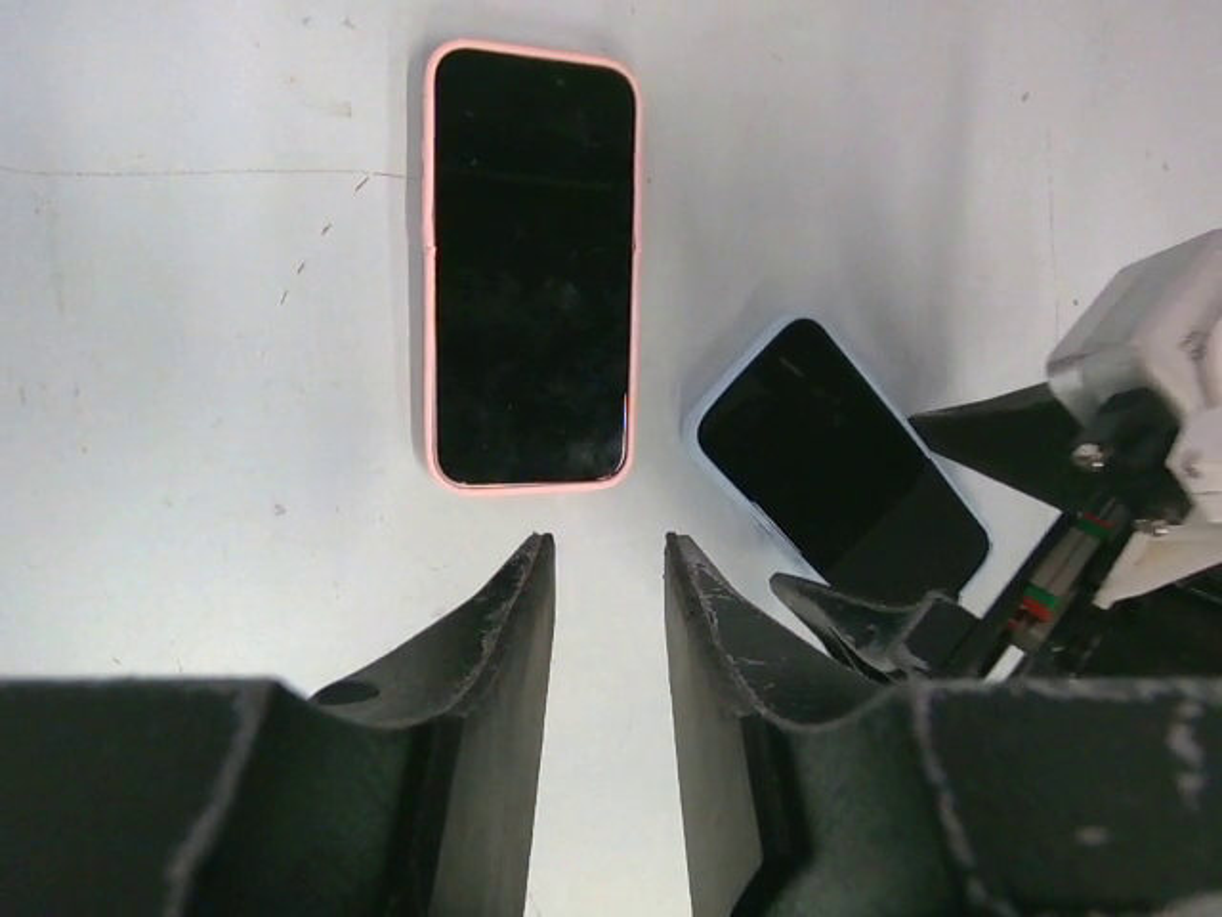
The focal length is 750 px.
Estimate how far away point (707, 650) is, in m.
0.087
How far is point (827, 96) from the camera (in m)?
0.295
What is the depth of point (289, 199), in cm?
24.6
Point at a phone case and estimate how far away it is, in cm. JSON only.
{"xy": [451, 46], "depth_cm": 24.5}
